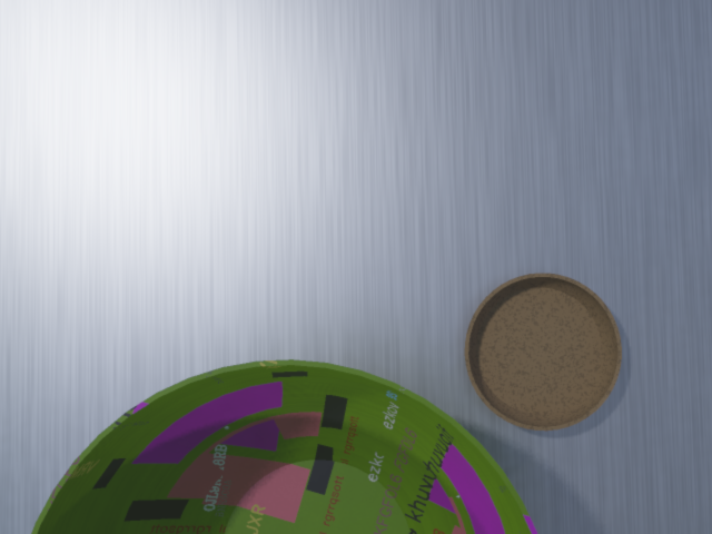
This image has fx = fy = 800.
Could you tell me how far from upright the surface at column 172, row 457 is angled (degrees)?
33
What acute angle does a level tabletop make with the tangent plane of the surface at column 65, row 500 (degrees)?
84
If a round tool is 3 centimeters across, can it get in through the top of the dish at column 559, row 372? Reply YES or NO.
YES
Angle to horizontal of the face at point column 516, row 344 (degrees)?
0
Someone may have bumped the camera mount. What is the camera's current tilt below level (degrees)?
84
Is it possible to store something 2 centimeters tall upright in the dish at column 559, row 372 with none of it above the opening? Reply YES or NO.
NO
